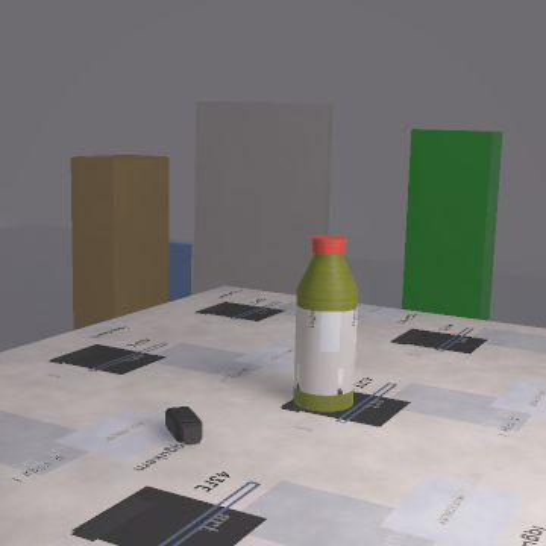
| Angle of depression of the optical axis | 10° |
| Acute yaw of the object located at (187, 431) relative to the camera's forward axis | 21° |
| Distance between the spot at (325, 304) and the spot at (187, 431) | 16.6 centimeters |
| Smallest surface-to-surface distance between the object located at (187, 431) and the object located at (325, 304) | 10.7 centimeters |
